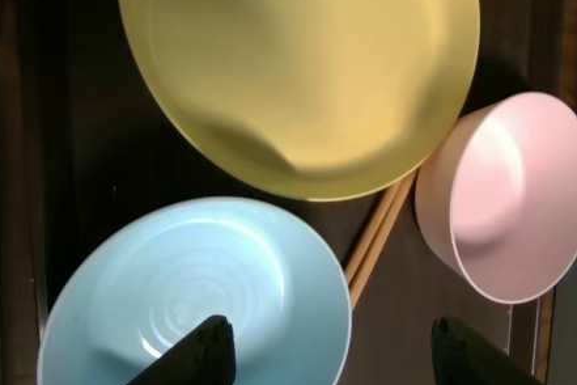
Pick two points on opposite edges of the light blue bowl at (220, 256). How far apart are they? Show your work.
Physical size: about 11.3 cm
Opposite edges: (52, 309), (349, 309)
Apparent size = 349 - 52 = 297 px
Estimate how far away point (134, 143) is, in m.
0.186
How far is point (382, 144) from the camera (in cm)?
23.9
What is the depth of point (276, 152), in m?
0.213
